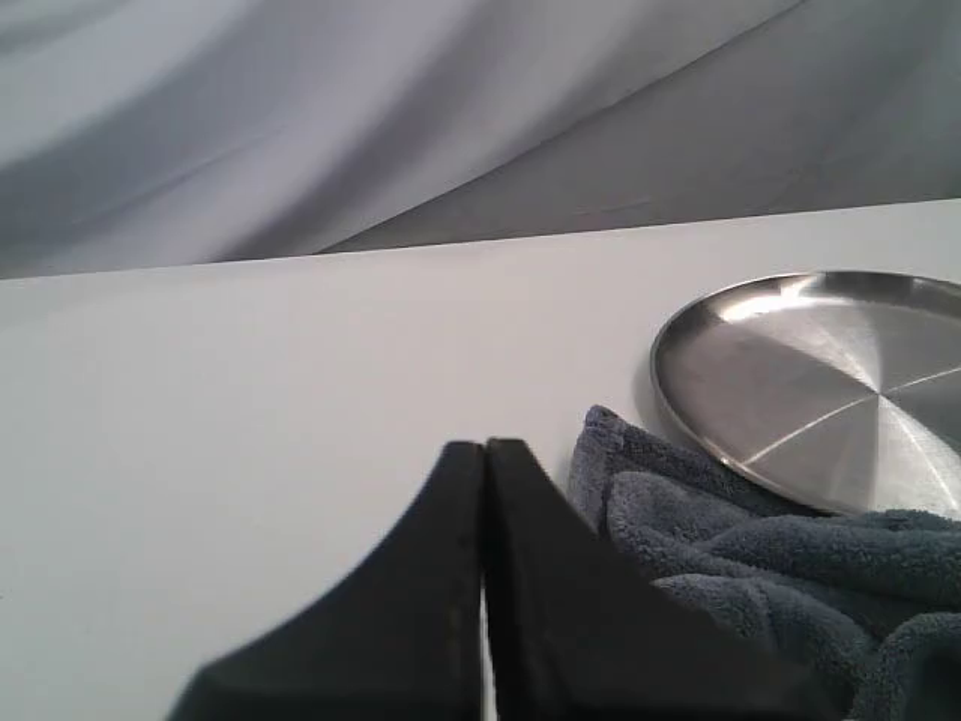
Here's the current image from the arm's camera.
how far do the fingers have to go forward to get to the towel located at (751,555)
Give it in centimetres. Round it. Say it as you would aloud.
fifteen centimetres
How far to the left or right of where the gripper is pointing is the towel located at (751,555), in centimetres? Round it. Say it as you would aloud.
right: eleven centimetres
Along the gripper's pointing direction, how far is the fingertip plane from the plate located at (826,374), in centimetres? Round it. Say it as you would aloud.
thirty-one centimetres
